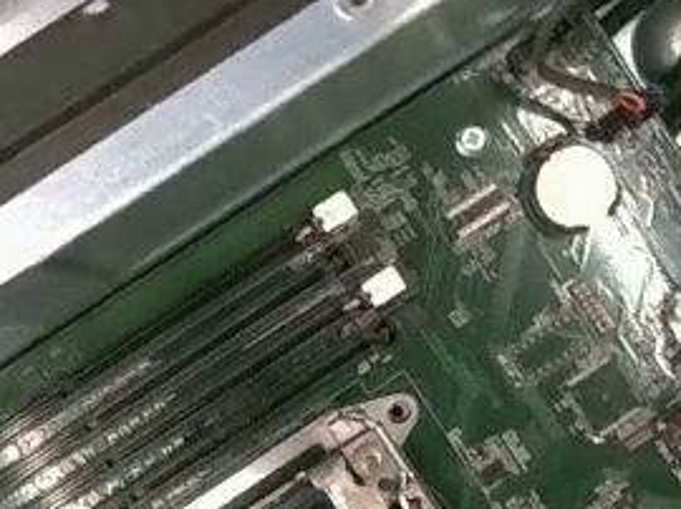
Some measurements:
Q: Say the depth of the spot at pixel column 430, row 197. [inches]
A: That's 9.9in.
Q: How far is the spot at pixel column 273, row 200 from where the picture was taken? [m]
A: Roughly 0.247m.
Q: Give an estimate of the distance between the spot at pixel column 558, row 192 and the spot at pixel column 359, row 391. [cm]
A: Around 6.9cm.
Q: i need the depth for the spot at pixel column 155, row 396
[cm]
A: Its depth is about 24.2cm.
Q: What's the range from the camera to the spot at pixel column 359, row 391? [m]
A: That's 0.248m.
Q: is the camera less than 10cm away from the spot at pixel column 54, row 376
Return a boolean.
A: False
